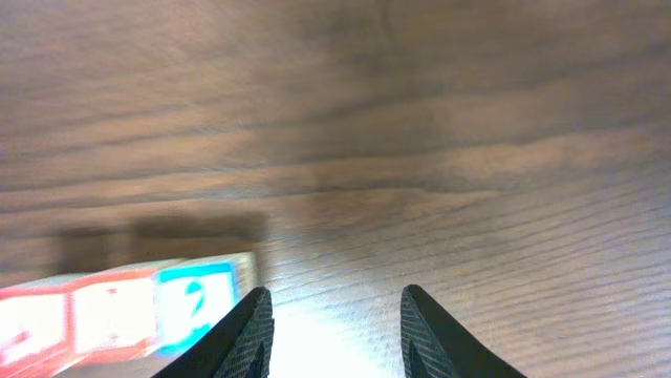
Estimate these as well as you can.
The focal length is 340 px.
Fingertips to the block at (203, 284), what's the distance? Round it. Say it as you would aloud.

Six centimetres

